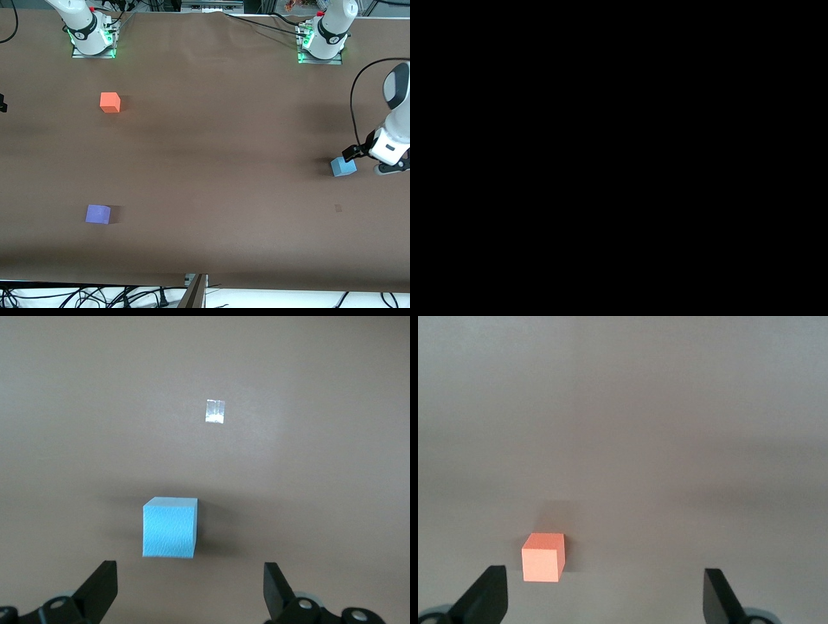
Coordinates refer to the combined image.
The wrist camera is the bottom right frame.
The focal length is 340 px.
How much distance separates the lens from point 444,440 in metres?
0.580

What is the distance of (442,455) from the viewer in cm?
58.8

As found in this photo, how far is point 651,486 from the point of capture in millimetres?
596

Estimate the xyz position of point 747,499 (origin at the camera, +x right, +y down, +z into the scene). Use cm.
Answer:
(22.3, 5.3, 59.9)

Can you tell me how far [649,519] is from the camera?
2.018 ft

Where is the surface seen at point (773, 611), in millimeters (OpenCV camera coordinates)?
(298, 280, 667)

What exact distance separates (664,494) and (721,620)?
478 millimetres

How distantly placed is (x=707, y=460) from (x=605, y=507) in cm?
20.0

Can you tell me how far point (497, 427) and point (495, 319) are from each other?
17.5 centimetres

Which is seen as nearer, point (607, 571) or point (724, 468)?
point (724, 468)

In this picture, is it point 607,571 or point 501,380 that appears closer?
point 501,380

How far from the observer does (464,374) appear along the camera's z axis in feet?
1.789

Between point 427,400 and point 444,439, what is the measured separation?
0.068 meters

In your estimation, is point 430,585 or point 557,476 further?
point 430,585

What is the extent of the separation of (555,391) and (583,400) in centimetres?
4.8

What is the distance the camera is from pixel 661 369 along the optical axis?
53.6 cm

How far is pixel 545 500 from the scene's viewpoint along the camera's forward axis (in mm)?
609

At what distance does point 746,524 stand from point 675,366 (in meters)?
0.313

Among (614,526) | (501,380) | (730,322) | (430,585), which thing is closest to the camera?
(730,322)

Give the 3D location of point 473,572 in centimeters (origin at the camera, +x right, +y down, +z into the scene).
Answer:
(-28.7, 19.7, 65.7)

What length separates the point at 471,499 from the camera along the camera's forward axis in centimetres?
61.2

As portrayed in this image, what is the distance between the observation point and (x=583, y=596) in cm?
66.8

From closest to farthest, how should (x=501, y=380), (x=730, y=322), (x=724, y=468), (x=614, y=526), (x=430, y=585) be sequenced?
(x=730, y=322) < (x=501, y=380) < (x=724, y=468) < (x=614, y=526) < (x=430, y=585)
